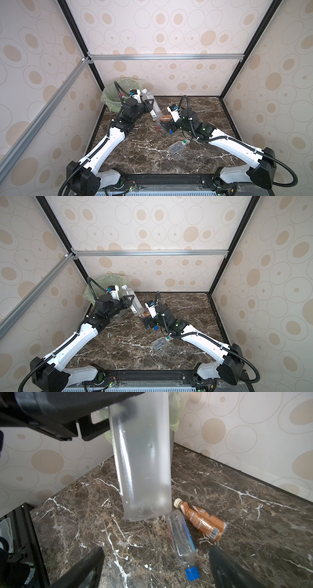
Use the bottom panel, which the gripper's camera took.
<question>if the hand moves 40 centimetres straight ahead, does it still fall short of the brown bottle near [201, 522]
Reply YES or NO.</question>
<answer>NO</answer>
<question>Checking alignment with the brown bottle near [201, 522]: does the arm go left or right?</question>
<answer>Right</answer>
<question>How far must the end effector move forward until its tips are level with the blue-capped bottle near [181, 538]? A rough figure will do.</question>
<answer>14 centimetres</answer>
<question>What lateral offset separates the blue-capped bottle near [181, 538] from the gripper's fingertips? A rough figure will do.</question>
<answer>7 centimetres to the right</answer>
